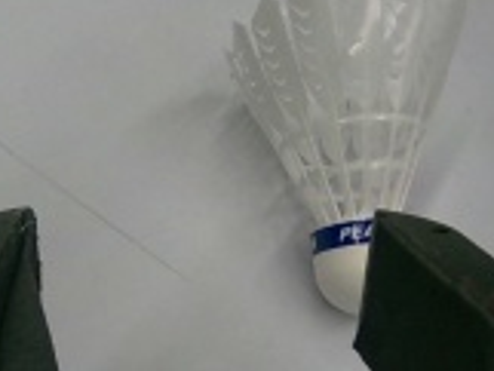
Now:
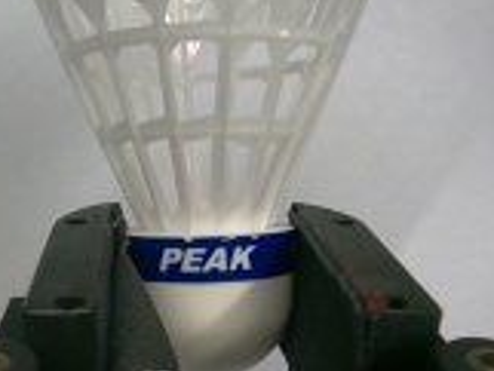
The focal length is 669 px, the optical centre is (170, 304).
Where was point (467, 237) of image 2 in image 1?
out of view
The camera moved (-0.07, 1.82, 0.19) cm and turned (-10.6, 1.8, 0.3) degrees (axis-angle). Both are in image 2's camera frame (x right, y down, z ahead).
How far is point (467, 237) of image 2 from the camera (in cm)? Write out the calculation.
In image 1: out of view, so can't triangulate
Depth by eye ≈ 18.1 cm
